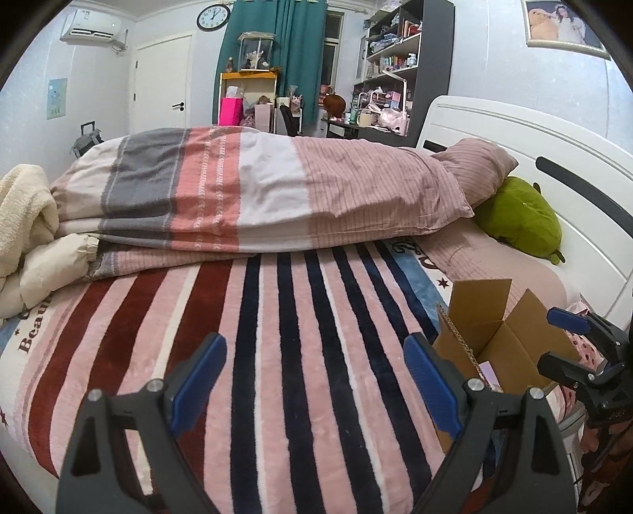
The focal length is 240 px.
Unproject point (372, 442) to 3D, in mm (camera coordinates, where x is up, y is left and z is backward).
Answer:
(-228, -75, -250)

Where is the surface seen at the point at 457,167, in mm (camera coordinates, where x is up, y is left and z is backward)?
(280, -401, -554)

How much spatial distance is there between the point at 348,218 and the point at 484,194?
1.407 feet

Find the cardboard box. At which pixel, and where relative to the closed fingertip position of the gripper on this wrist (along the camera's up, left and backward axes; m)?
[499, 340], offset (-0.086, -0.305, -0.173)

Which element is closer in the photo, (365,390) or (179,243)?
(365,390)

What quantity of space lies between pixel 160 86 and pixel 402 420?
3603 mm

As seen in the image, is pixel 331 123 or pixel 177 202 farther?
pixel 331 123

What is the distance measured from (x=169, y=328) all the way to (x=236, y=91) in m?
2.575

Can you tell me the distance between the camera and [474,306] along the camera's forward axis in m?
0.285

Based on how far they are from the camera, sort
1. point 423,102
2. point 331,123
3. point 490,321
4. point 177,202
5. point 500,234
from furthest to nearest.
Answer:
point 331,123 → point 423,102 → point 500,234 → point 177,202 → point 490,321

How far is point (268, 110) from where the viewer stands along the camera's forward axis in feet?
6.935

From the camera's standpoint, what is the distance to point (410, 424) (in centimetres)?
26.9

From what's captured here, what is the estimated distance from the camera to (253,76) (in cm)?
193.2

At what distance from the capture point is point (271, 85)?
2122 mm

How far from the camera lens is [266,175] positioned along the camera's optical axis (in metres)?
0.533

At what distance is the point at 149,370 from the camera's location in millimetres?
282

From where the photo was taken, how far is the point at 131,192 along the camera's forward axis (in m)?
0.429

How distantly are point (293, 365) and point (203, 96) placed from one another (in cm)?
313.2
